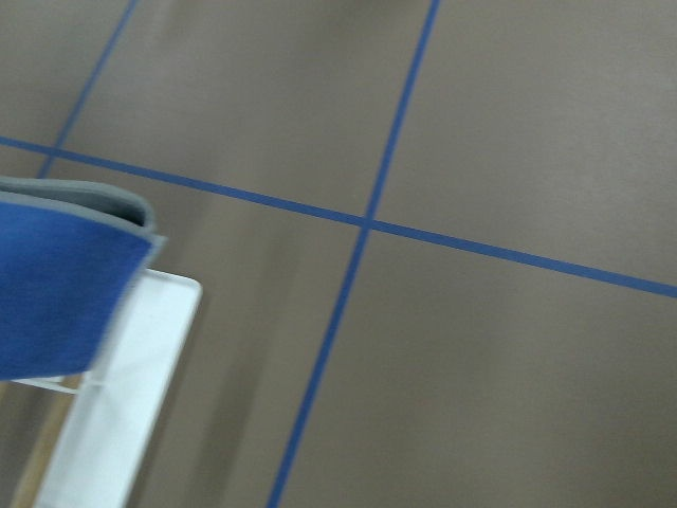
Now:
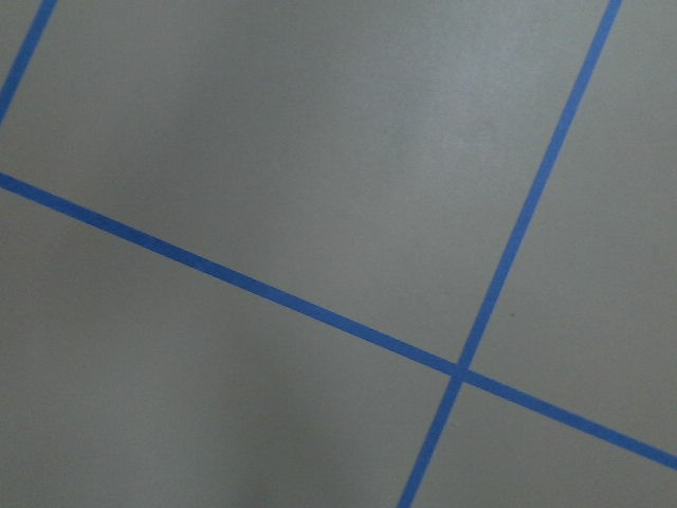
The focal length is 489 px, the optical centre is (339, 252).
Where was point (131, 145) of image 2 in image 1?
[469, 181]
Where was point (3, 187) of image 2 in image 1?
[382, 227]
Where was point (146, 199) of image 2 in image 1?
[490, 218]
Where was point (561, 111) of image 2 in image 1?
out of view
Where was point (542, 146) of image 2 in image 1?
out of view
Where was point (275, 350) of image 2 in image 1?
[630, 322]
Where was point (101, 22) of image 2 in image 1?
[429, 105]
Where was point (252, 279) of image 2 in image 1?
[592, 265]
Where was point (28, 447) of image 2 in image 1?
[436, 428]
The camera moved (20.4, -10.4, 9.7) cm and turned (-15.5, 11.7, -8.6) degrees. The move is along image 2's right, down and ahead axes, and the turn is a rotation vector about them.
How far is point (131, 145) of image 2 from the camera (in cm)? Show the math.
Match in image 1: (469, 181)
Lens distortion: small
With the camera's turn undone = (469, 181) rotated by (15.5, -11.7, 8.6) degrees = (391, 56)
Parallax in x = 391 - 131 = 260 px
Pixels from centre = 391 - 339 = 52 px
Depth = (focal length * move right - pixels from centre * move ahead) / parallax = (489 * 20.4 - 52 * 9.7) / 260 = (9975.6 - 504.4) / 260 = 9471.2 / 260 = 36.4 cm
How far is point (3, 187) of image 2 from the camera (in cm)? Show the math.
Match in image 1: (382, 227)
Lens distortion: small
With the camera's turn undone = (382, 227) rotated by (15.5, -11.7, 8.6) degrees = (295, 88)
Parallax in x = 295 - 3 = 292 px
Pixels from centre = 295 - 339 = -44 px
Depth = (focal length * move right - pixels from centre * move ahead) / parallax = (489 * 20.4 - (-44) * 9.7) / 292 = (9975.6 - (-426.8)) / 292 = 10402.4 / 292 = 35.6 cm
